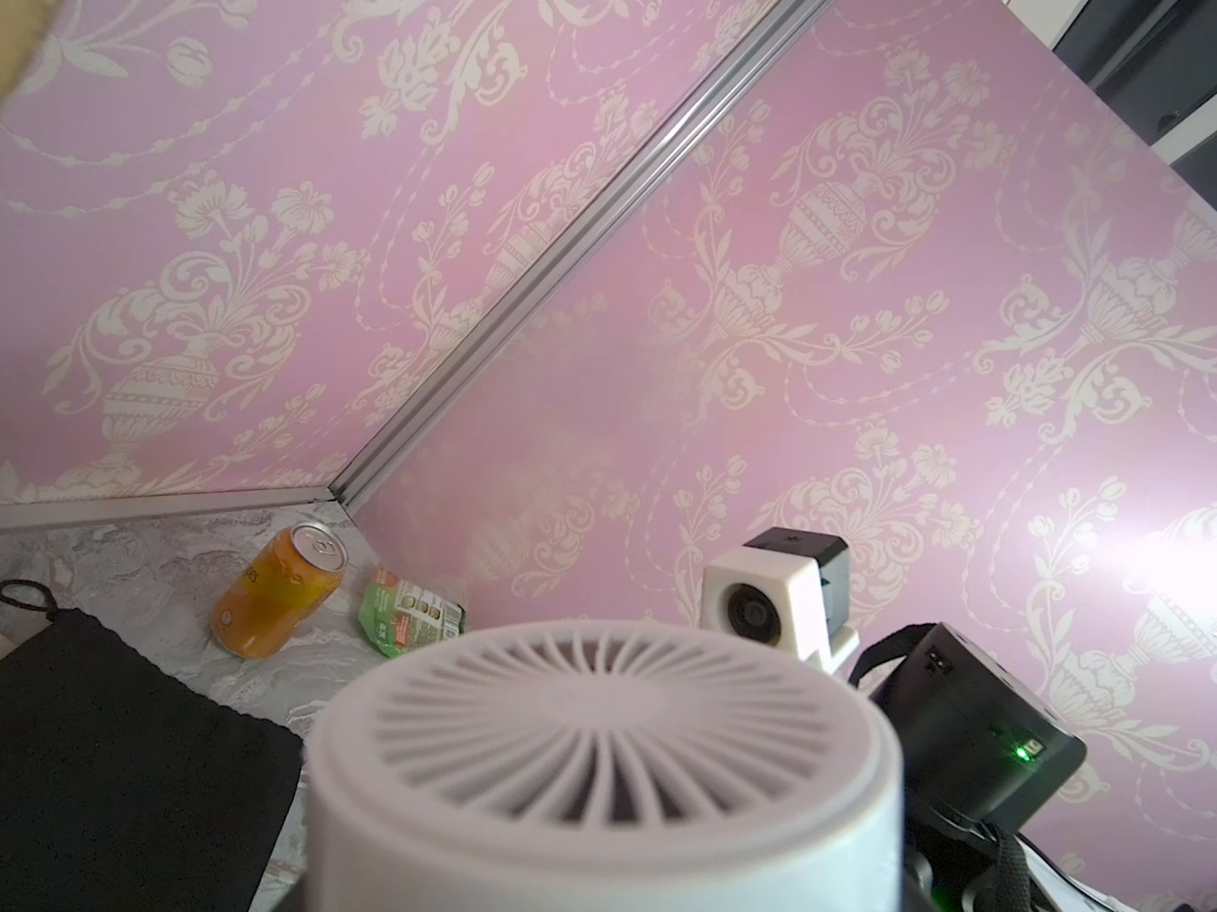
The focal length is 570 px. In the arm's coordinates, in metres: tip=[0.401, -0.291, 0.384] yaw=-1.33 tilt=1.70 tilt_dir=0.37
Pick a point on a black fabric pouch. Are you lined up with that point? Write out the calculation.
Black fabric pouch: pixel (37, 854)
Spot straight below the gripper: (601, 817)
Gap right in the image ~ -0.077 m
Gap up in the image ~ 0.165 m, ignoring height (the point only appears below the landing spot because of the viewpoint)
Image right, in the arm's axes = (cos(yaw), sin(yaw)) = (cos(-1.33), sin(-1.33)) = (0.238, -0.971)
Image up, in the arm's axes = (-sin(yaw), cos(yaw)) = (0.971, 0.238)
Move = gap right * image right + gap up * image up = -0.077 * (0.238, -0.971) + 0.165 * (0.971, 0.238) = (0.142, 0.114) m
Goal = tip + move = (0.401, -0.291) + (0.142, 0.114) = (0.543, -0.177) m
Length of the move = sqrt(0.142**2 + 0.114**2) = 0.182 m
Lined up (within 0.02 m)? 0.182 >= 0.02, so no
